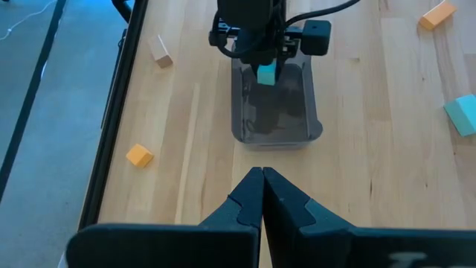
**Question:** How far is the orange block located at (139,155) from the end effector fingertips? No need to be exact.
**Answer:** That's about 39 centimetres.

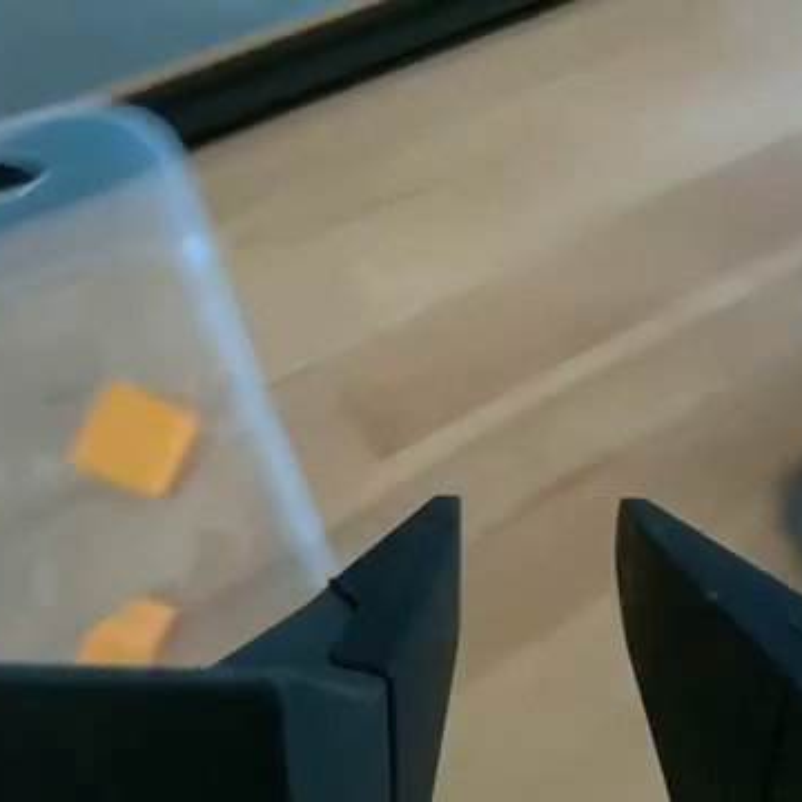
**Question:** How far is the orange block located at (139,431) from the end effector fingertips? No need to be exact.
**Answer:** That's about 19 centimetres.

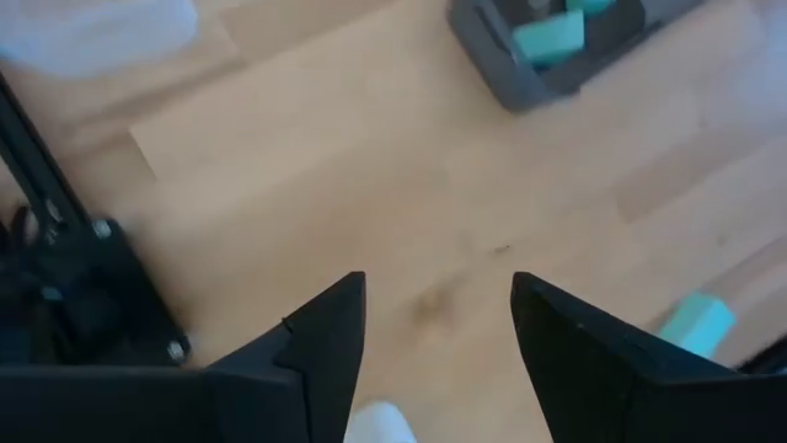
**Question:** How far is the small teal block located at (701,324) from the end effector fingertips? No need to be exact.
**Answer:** That's about 41 centimetres.

